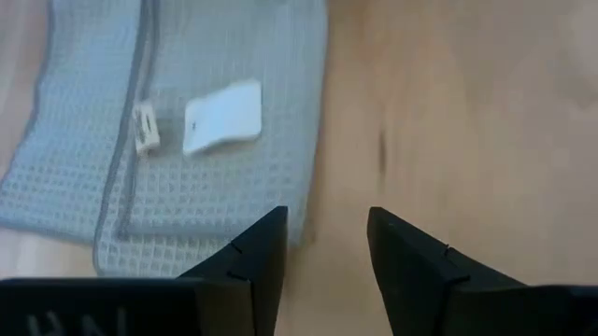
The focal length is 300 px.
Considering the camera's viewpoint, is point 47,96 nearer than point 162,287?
No

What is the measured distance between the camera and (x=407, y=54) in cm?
16.2

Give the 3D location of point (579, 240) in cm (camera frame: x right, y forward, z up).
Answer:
(11.3, 12.1, -2.8)

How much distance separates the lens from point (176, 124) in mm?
192

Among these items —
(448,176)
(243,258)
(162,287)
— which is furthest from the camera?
(448,176)

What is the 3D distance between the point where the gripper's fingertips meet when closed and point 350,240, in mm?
42

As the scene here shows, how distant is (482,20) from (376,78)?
61 mm

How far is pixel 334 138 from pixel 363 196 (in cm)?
3.5

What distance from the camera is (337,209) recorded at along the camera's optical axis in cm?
15.2

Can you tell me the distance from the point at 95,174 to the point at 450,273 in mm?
221

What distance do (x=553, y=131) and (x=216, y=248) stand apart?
0.171 metres

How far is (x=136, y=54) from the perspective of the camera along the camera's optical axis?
0.729 feet

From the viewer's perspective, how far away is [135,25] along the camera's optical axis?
0.757 feet

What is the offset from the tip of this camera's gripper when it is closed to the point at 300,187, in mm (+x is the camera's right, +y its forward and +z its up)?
(-11, 51, 11)

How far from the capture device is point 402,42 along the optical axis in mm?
165

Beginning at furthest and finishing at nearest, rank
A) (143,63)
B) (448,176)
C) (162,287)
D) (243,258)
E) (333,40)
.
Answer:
(143,63) > (333,40) > (448,176) > (243,258) > (162,287)

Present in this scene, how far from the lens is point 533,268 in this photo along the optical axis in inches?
4.85

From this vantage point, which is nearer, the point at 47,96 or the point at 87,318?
the point at 87,318

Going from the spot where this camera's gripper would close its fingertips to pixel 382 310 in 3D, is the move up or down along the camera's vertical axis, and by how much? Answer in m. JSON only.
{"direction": "down", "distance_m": 0.043}

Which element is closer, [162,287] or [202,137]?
[162,287]

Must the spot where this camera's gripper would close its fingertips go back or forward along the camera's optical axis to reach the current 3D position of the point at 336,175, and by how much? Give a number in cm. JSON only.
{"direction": "forward", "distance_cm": 4.7}

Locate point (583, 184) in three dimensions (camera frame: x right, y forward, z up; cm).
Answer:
(11.8, 12.6, -0.6)

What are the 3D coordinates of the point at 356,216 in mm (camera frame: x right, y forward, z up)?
(27, 148, -22)

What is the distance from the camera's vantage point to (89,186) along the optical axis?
0.655 ft

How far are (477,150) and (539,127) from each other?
28 mm

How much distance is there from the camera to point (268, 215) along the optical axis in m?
0.095

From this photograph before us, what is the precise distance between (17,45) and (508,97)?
0.384m
